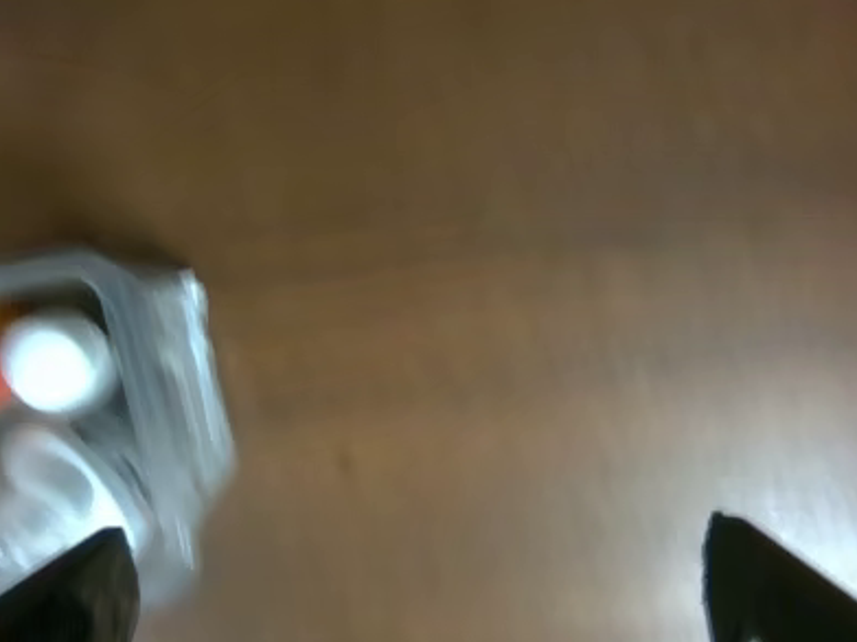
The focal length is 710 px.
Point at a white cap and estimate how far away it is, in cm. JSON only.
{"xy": [53, 351], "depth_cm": 23.4}
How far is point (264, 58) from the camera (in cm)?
32.8
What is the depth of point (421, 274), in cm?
33.6
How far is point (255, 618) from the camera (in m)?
0.37
